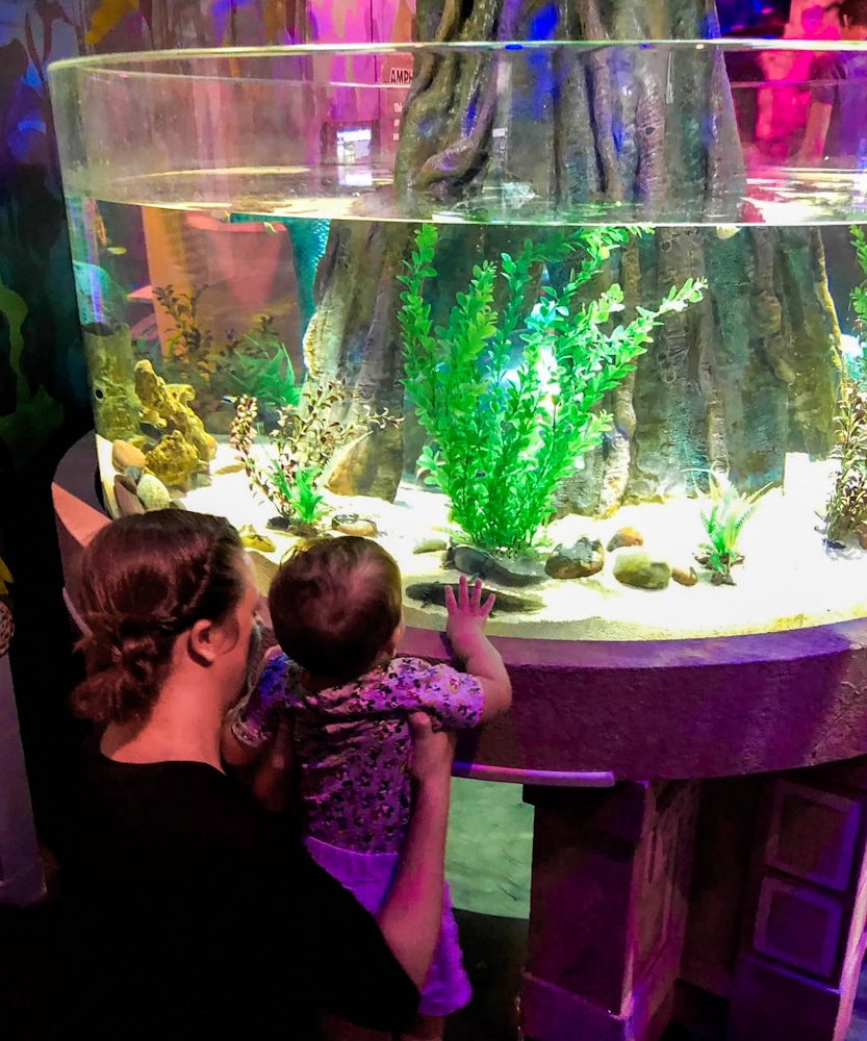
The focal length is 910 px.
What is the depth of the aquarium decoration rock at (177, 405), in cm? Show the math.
Edge pixels: (138, 361), (208, 463)
True size: about 37.1 cm
Size in the image = sqrt((208 - 138)^2 + (463 - 361)^2) = 124 px
Distance from the camera = focal length * true size / size in the image = 910 * 37.1 / 124 = 272.3 cm
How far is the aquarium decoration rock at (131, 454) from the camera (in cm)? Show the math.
Edge pixels: (111, 456), (145, 456)
True size: about 9.7 cm
Size in the image = 145 - 111 = 34 px
Distance from the camera = focal length * true size / size in the image = 910 * 9.7 / 34 = 259.6 cm
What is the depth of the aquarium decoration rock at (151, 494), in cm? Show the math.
Edge pixels: (143, 474), (165, 508)
True size: about 11.3 cm
Size in the image = sqrt((165 - 143)^2 + (508 - 474)^2) = 40 px
Distance from the camera = focal length * true size / size in the image = 910 * 11.3 / 40 = 257.1 cm
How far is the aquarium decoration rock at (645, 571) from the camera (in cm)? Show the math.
Edge pixels: (612, 570), (671, 570)
True size: about 13.9 cm
Size in the image = 671 - 612 = 59 px
Distance from the camera = focal length * true size / size in the image = 910 * 13.9 / 59 = 214.4 cm
